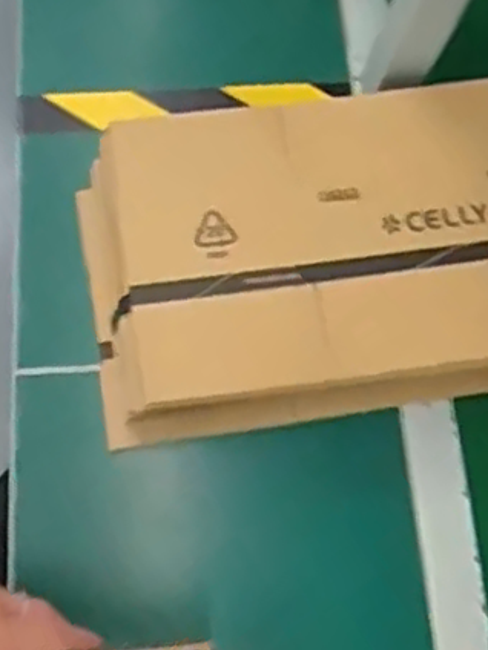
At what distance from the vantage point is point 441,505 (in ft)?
2.485

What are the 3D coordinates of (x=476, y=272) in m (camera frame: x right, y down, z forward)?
(0.169, -0.041, 0.706)

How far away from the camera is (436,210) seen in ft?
2.336

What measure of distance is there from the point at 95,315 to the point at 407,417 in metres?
0.257

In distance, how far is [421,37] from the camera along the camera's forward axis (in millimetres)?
719

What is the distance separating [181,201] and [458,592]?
0.354 metres

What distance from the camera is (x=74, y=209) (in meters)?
0.808

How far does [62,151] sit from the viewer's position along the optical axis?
31.97 inches

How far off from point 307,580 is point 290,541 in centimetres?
3.5

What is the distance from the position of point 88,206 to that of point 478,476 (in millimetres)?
498

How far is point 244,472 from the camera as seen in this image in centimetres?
90.4

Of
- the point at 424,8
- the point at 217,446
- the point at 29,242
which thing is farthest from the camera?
the point at 217,446

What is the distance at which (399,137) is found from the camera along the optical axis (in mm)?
725

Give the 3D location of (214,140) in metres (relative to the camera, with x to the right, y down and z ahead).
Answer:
(-0.022, -0.139, 0.696)

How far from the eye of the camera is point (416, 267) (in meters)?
0.702

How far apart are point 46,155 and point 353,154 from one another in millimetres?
278

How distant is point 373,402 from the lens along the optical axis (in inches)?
29.13

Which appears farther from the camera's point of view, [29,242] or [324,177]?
[29,242]

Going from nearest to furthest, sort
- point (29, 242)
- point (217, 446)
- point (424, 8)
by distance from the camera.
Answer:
point (424, 8)
point (29, 242)
point (217, 446)

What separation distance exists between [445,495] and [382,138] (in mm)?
277

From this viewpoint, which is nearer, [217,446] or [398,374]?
[398,374]

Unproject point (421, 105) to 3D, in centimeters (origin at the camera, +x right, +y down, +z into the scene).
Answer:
(13.9, -17.3, 73.5)
